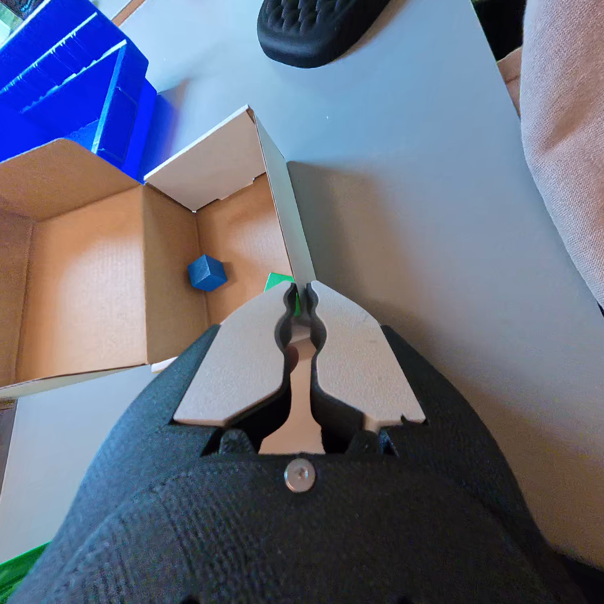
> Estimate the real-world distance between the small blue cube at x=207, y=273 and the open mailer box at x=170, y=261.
3.1 cm
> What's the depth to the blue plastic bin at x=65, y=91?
35.0 cm
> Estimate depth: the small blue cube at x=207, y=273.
20.1 cm
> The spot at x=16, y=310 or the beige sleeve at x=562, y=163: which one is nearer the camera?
the beige sleeve at x=562, y=163
